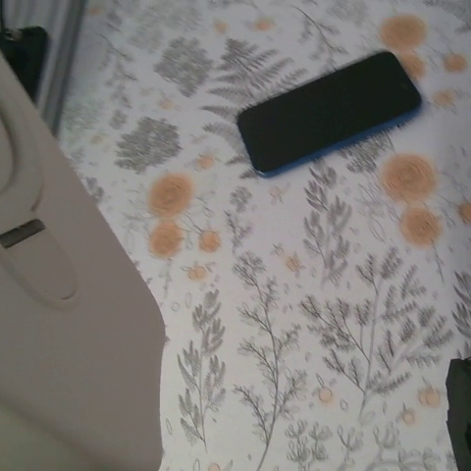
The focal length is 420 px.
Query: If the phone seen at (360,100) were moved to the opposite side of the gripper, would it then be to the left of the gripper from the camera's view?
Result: yes
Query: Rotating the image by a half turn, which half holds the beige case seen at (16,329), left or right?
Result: right
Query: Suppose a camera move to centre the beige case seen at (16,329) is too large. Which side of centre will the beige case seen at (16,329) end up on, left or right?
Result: right
